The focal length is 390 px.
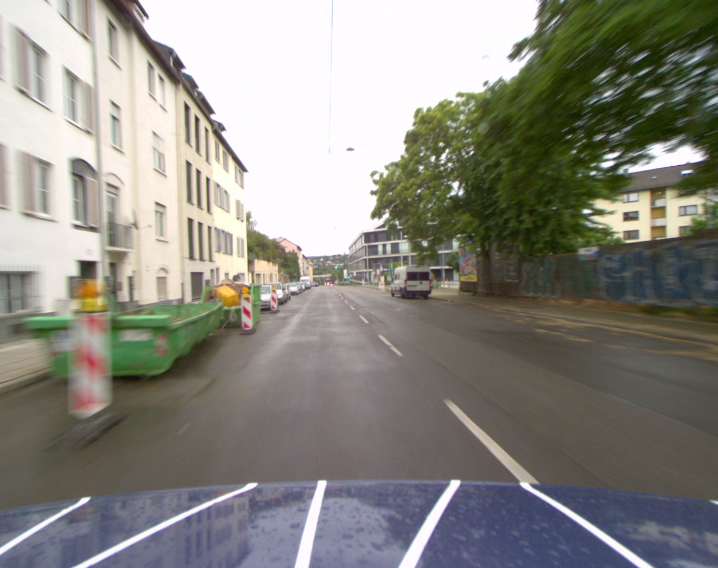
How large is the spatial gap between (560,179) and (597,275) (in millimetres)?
5041

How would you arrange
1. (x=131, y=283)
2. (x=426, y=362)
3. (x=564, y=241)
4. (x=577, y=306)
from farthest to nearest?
(x=564, y=241), (x=577, y=306), (x=131, y=283), (x=426, y=362)

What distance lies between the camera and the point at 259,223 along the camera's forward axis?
230 feet

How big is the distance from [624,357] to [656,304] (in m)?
6.17

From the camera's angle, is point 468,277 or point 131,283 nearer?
point 131,283

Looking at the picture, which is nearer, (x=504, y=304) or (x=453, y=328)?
(x=453, y=328)

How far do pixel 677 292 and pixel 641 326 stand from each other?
1.36 metres

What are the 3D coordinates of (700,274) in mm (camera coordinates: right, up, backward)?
(9256, 254, -11790)

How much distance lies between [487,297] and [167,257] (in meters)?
19.4

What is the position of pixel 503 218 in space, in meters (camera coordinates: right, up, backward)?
(7.21, 3.36, -20.93)

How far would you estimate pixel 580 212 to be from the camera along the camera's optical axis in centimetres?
2041

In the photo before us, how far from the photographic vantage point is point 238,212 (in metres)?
35.0

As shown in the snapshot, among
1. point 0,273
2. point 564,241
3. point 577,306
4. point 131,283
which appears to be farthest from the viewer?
point 564,241

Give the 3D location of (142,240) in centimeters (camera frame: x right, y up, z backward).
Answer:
(-933, 186, -1606)

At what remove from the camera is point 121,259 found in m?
14.9

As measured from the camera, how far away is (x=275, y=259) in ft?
182

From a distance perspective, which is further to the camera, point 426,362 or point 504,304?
point 504,304

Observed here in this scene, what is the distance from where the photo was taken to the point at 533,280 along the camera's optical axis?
2077 cm

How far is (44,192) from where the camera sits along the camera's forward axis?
35.5ft

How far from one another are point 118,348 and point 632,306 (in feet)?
50.8

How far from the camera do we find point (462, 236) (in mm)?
22910

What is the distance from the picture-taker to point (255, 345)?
1023 cm

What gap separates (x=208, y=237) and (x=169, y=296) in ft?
22.3
